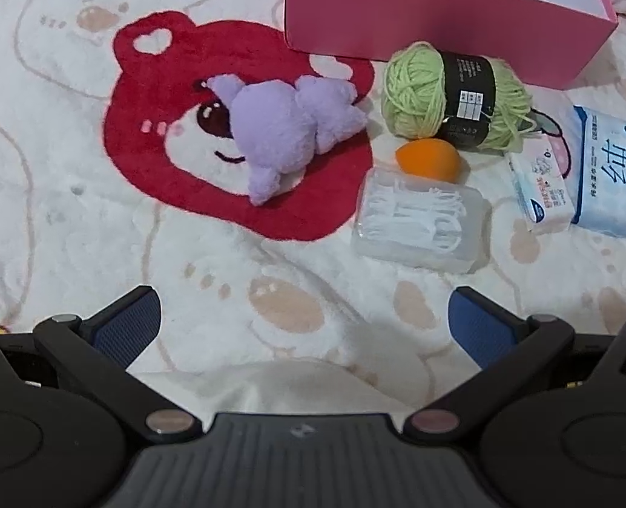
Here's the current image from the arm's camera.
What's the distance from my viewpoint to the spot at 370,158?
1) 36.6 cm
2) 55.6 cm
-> 1
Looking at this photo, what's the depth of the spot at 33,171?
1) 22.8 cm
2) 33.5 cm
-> 2
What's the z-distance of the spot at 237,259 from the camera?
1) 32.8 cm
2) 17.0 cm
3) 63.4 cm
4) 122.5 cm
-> 1
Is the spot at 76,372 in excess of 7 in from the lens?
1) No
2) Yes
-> 1
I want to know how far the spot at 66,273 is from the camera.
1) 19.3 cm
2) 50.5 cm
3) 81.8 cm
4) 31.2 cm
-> 4
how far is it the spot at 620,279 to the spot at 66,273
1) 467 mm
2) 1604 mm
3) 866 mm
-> 1
